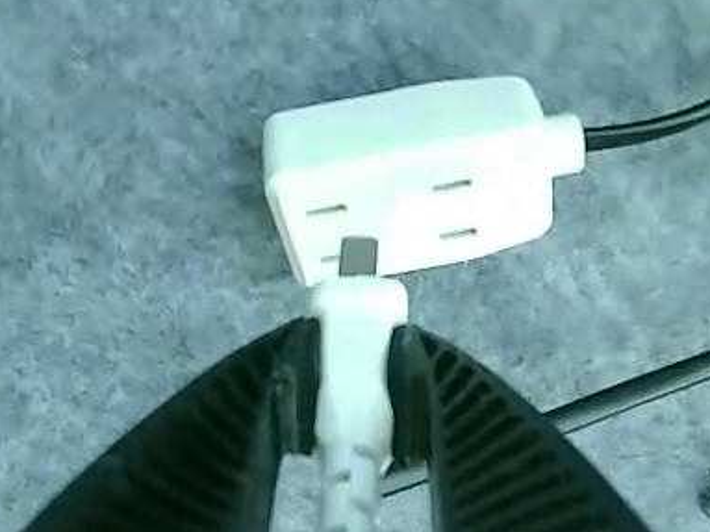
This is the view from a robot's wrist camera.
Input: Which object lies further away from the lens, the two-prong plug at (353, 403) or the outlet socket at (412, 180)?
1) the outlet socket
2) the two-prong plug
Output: 1
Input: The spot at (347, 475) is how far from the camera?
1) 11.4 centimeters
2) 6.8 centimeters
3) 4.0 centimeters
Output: 1
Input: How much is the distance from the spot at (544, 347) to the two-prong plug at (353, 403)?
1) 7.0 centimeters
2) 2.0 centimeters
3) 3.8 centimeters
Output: 1
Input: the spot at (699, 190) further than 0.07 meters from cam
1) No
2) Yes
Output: 2
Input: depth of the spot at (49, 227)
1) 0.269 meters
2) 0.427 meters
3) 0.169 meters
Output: 3
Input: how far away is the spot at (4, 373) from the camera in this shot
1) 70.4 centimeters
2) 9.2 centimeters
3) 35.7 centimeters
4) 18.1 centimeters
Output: 4
